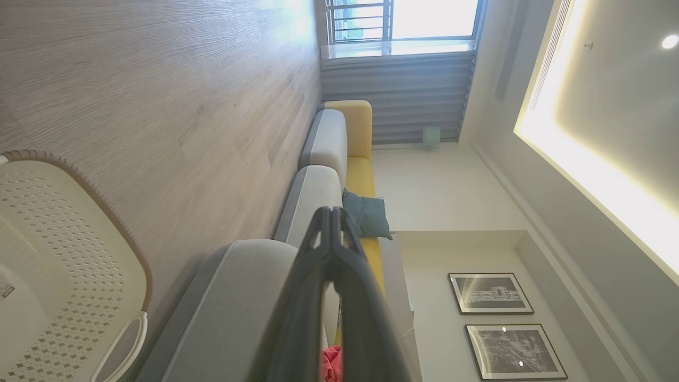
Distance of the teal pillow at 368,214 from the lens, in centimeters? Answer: approx. 210.2 centimeters
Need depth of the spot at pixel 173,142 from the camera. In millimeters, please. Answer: approx. 680 millimeters
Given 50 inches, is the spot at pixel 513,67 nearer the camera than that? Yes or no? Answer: no
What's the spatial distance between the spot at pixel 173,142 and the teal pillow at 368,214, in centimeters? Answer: approx. 161.8 centimeters
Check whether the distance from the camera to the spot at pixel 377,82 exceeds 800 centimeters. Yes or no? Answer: no
